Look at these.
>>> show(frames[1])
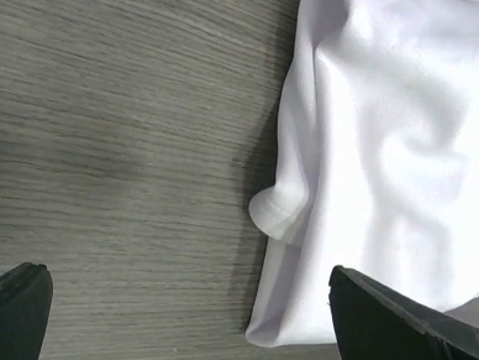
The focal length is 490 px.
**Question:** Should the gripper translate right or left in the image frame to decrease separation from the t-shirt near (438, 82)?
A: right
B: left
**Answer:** A

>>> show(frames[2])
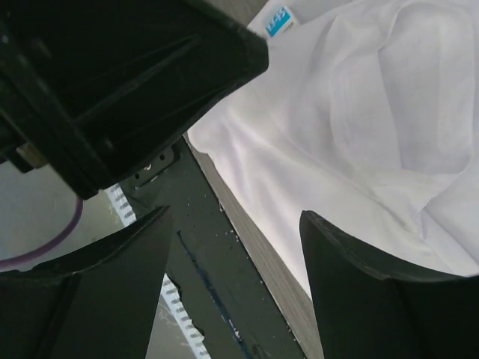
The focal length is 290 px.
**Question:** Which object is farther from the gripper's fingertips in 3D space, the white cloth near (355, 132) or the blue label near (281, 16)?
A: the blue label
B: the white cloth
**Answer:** A

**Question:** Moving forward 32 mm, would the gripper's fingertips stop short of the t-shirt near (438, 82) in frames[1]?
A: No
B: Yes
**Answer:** B

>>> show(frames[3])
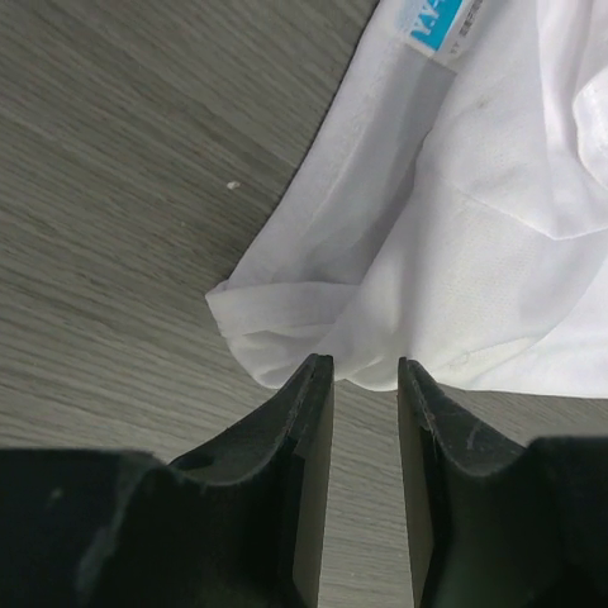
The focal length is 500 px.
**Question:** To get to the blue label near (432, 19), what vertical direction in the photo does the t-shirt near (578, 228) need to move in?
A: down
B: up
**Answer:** B

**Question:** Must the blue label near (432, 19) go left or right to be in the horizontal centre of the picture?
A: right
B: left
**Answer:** B

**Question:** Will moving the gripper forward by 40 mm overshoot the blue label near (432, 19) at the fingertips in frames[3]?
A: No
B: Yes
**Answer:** A

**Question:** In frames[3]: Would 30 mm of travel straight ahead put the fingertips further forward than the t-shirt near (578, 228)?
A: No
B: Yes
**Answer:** A

